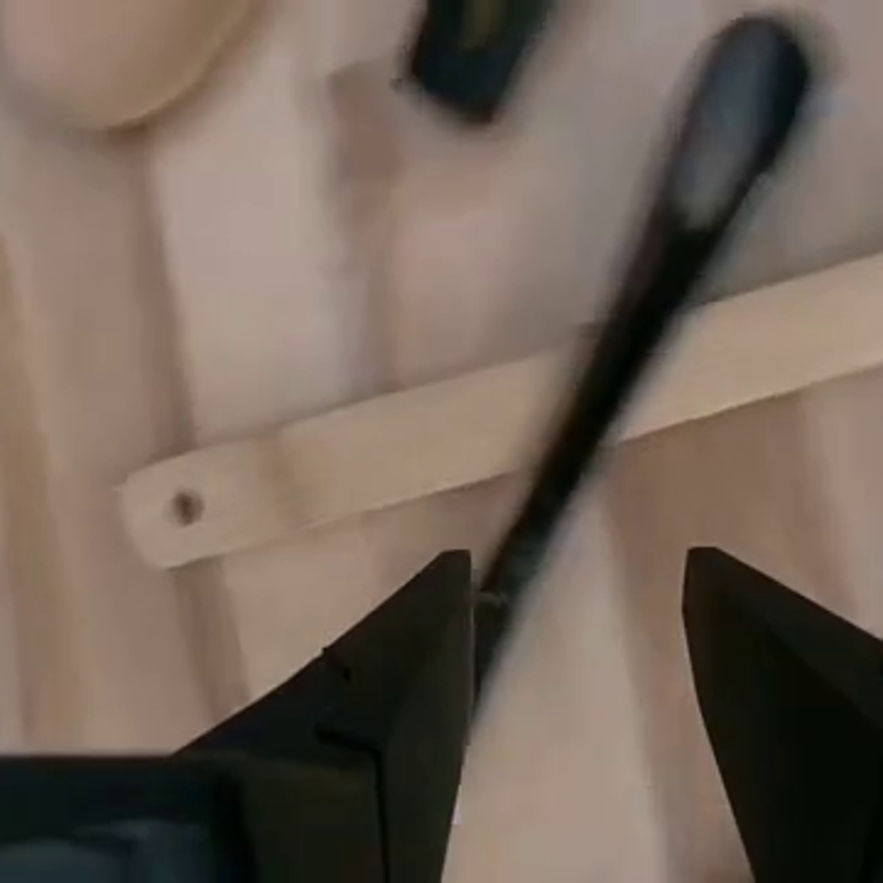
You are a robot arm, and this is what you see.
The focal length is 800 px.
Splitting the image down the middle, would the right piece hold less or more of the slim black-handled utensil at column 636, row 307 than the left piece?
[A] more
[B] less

[A]

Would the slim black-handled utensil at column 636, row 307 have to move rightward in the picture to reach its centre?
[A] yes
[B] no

[B]

